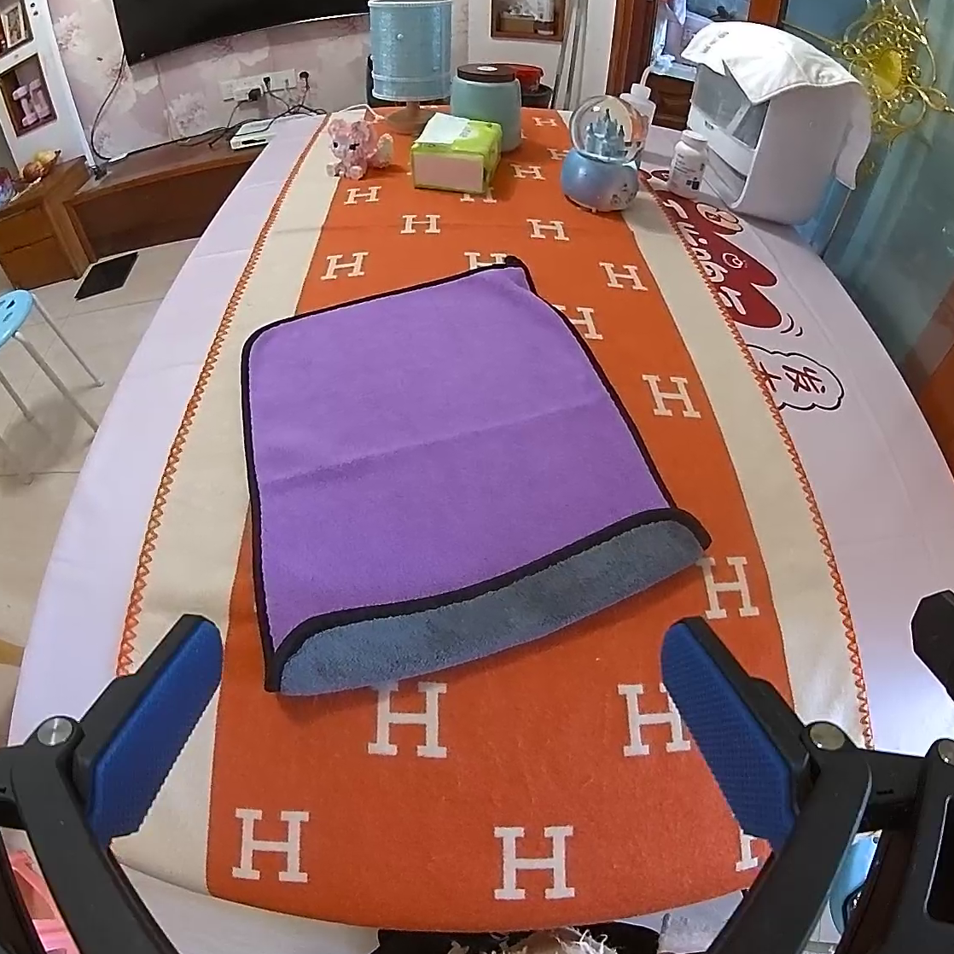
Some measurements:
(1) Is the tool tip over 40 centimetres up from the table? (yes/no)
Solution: no
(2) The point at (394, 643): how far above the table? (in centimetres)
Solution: around 2.0 centimetres
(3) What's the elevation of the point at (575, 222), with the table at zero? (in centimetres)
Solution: around 0.0 centimetres
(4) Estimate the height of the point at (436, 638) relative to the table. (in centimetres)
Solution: around 1.5 centimetres
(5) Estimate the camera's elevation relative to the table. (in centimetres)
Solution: around 31.6 centimetres
